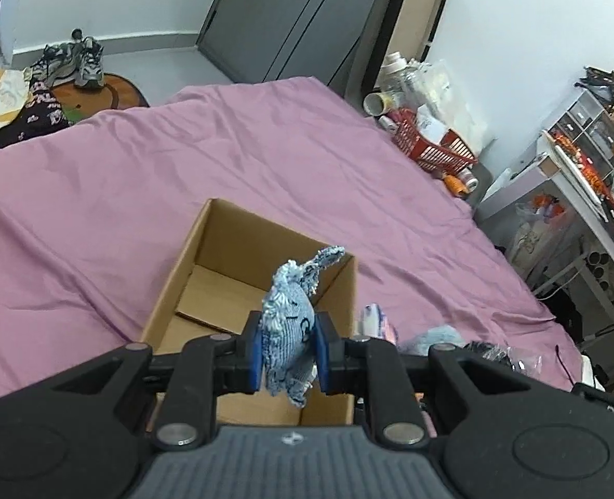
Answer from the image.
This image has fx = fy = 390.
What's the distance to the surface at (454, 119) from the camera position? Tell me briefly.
About 987 millimeters.
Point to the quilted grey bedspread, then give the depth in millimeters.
I can't tell, because I don't see any quilted grey bedspread.
